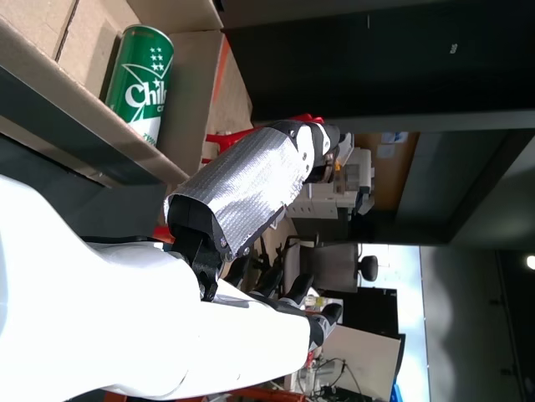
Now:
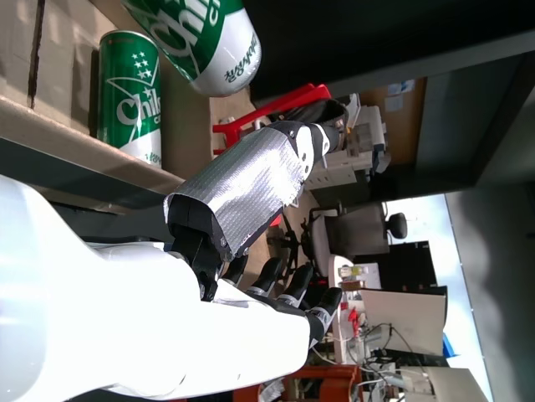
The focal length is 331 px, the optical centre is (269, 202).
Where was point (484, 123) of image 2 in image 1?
[465, 186]
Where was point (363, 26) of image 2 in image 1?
[368, 74]
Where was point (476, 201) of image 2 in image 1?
[448, 259]
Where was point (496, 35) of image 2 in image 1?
[487, 108]
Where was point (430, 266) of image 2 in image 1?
[394, 315]
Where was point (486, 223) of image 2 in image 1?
[454, 282]
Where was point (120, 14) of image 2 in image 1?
[147, 12]
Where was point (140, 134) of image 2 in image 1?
[142, 117]
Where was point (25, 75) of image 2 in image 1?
[52, 44]
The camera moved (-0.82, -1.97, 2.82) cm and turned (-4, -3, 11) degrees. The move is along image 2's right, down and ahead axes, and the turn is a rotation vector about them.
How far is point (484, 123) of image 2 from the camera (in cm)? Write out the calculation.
Same point in image 1: (465, 186)
Lens distortion: small
Corrected for the turn = (465, 186) rotated by (4, 3, -11) degrees = (482, 121)
Disparity in x = 482 - 484 = -2 px, too small to triangulate
Estimated depth ~ 377.7 cm
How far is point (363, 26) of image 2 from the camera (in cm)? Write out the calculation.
Same point in image 1: (368, 74)
Lens distortion: small
Corrected for the turn = (368, 74) rotated by (4, 3, -11) degrees = (361, 25)
Disparity in x = 361 - 363 = -2 px, too small to triangulate
Estimated depth ~ 239.2 cm
